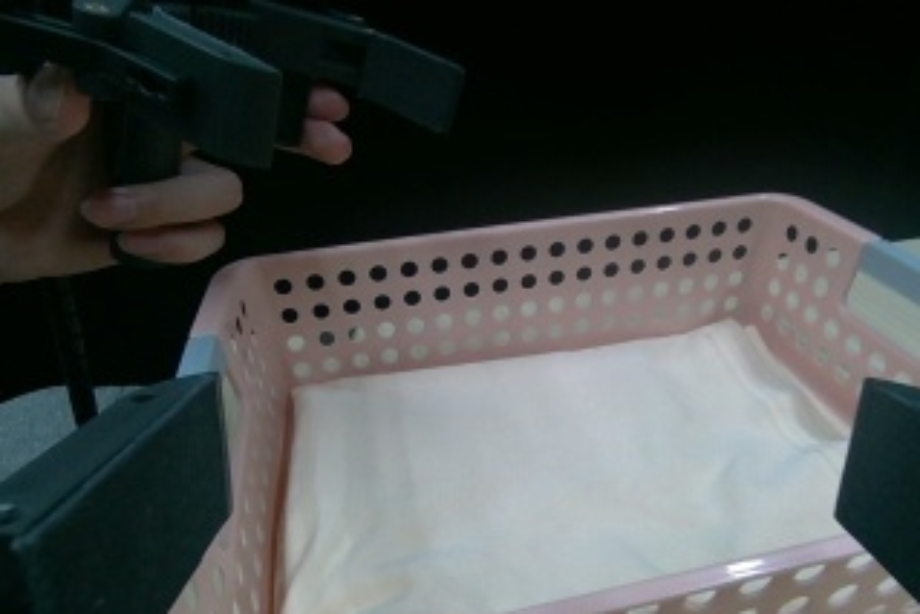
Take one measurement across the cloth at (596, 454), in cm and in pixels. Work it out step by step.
Physical size: about 25.4 cm
Opposite edges: (283, 526), (820, 404)
Apparent size = sqrt((820 - 283)^2 + (526 - 404)^2) = 551 px
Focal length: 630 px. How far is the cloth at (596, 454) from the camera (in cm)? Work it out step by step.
Distance = focal length * physical size / apparent size = 630 * 25.4 / 551 = 29.0 cm
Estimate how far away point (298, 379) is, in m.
0.33
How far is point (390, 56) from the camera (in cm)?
22.7
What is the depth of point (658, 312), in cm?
35.1
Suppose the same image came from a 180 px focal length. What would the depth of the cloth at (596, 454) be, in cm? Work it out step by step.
Distance = focal length * physical size / apparent size = 180 * 25.4 / 551 = 8.3 cm
